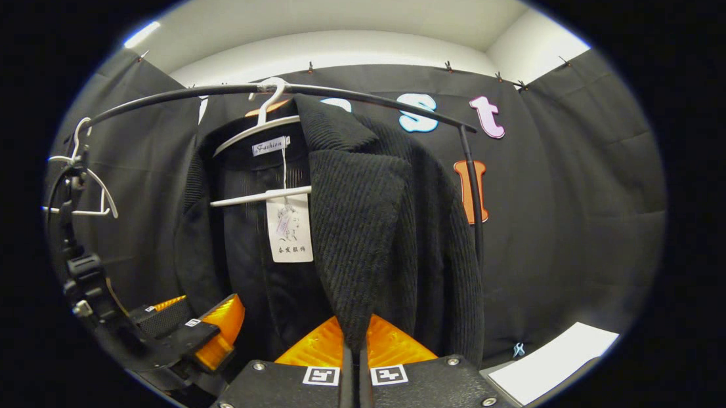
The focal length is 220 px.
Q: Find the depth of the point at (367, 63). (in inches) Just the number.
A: 36.4
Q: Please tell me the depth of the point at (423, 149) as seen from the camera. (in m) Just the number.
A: 0.169
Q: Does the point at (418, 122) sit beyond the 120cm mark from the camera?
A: No.
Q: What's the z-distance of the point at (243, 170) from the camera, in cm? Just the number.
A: 24.5
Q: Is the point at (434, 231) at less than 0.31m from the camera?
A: Yes.
